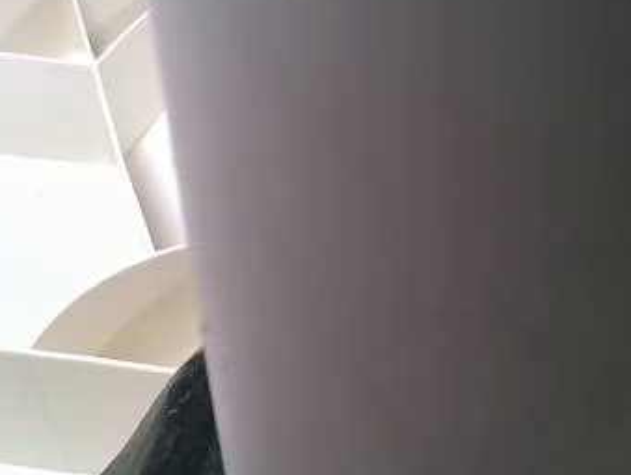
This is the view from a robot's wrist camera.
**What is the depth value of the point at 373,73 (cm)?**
4.6 centimetres.

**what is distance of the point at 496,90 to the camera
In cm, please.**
4.4 centimetres.

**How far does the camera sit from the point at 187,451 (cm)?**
6.4 centimetres.

